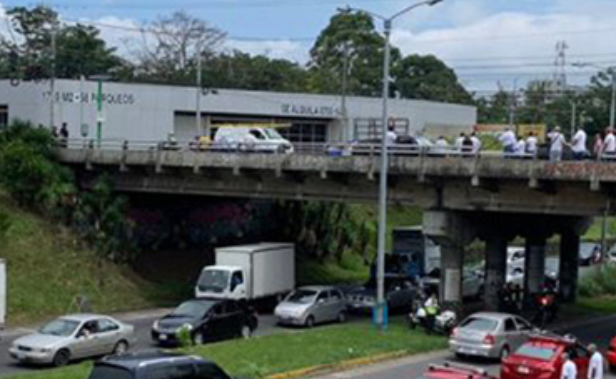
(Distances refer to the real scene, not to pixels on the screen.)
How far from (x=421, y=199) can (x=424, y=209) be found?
43cm

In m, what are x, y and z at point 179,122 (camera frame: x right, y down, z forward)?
(-8.99, -4.67, 70.44)

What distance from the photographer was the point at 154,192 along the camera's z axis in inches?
1821

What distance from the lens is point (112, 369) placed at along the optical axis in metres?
17.5

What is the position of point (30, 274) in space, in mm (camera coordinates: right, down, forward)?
(-11130, 3413, 39712)

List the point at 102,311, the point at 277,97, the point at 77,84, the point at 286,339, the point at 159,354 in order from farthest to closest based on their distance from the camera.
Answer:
the point at 277,97
the point at 77,84
the point at 102,311
the point at 286,339
the point at 159,354

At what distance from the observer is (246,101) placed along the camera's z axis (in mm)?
75628

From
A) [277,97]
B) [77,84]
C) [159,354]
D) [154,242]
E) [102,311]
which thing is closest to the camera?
[159,354]

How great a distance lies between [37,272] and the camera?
1577 inches

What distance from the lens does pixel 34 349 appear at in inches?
1038

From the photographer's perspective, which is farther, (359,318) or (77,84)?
(77,84)

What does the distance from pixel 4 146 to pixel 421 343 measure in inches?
901

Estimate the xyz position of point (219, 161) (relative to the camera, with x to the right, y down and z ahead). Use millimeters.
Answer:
(-3806, -1217, 43347)

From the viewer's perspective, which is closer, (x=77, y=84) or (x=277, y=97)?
(x=77, y=84)

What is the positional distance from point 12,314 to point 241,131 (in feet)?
82.8

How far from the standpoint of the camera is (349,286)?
140 ft

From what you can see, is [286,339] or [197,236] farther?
[197,236]

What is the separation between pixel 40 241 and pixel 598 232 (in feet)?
171

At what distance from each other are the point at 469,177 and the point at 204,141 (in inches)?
620

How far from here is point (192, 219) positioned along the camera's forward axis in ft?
164

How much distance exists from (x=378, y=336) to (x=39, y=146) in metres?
20.8

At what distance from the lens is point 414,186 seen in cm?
3943

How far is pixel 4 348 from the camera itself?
29800 mm
